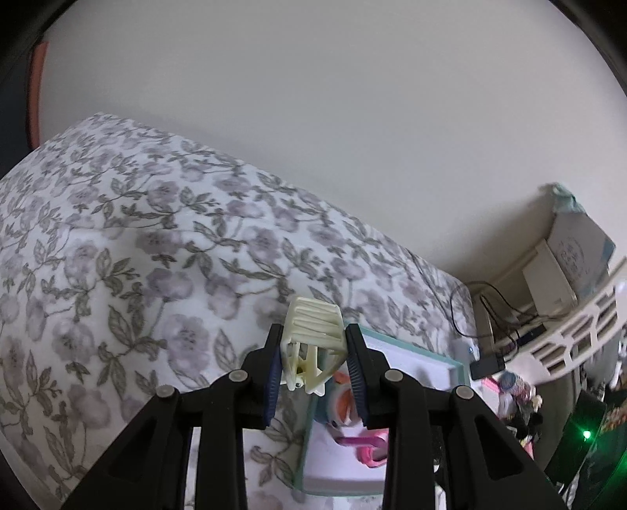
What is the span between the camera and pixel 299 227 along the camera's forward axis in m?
0.438

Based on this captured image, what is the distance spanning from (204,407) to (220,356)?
0.693 ft

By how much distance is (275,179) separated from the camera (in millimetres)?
495

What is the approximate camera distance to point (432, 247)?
1.880ft

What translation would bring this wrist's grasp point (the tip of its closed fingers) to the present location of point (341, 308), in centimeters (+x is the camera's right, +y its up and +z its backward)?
(4.5, -2.6, -24.1)

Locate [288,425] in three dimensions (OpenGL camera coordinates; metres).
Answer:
(-0.028, -0.183, -0.240)

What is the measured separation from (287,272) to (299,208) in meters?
0.162

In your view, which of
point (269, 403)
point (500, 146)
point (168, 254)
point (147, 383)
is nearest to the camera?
point (269, 403)

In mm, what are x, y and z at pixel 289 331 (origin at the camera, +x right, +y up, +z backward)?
(-11, -29, -111)

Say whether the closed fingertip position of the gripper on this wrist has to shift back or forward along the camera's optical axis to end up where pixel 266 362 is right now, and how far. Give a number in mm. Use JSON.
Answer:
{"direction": "back", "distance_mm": 42}

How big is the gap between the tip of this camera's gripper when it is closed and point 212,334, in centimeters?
18.8

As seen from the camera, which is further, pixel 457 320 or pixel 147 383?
pixel 457 320

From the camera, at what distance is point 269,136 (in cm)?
45.8

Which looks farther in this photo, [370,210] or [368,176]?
[370,210]

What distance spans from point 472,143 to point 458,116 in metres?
0.067

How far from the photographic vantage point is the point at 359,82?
1.157 ft

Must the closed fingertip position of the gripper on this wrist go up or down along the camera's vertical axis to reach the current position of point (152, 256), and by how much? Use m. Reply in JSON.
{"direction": "up", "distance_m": 0.054}

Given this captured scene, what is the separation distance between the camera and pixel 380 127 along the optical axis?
407 millimetres

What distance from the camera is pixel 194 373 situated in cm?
23.2

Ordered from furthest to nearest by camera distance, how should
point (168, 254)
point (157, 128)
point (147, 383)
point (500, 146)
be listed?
point (157, 128), point (500, 146), point (168, 254), point (147, 383)

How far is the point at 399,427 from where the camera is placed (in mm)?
55

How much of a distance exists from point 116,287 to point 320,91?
1.578 ft

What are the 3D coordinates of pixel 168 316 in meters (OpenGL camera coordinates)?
(-0.175, -0.057, -0.252)

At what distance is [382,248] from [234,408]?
492mm

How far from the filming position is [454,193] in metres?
0.462

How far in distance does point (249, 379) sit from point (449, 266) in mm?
670

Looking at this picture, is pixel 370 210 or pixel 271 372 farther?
pixel 370 210
